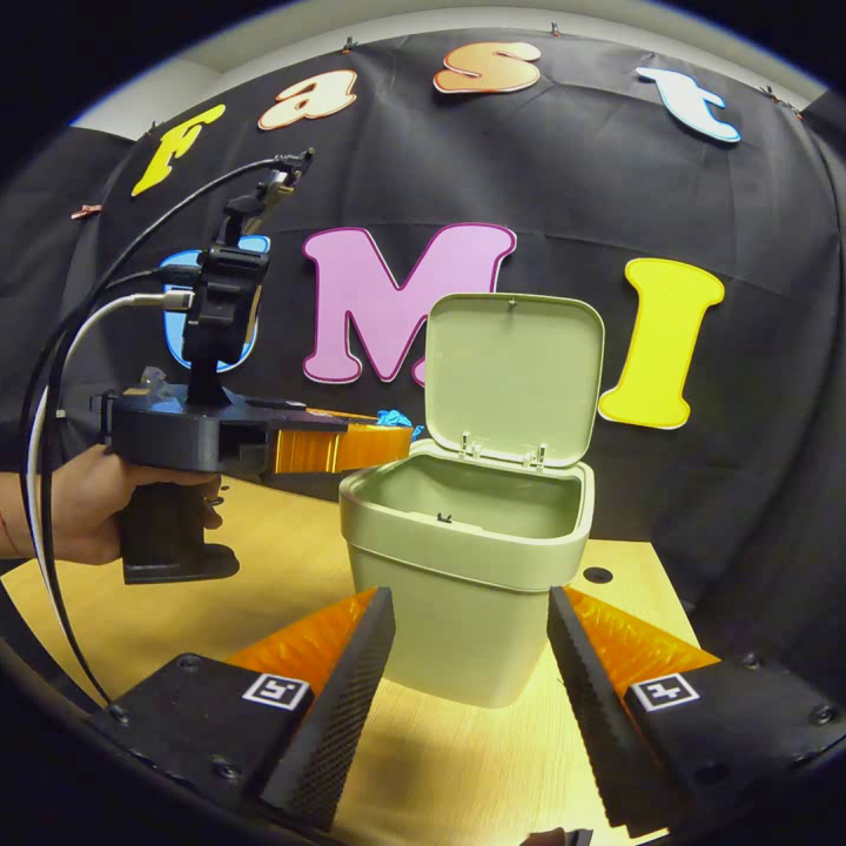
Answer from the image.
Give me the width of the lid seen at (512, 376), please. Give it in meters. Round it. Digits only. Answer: 0.19
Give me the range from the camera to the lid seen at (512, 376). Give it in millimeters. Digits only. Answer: 399
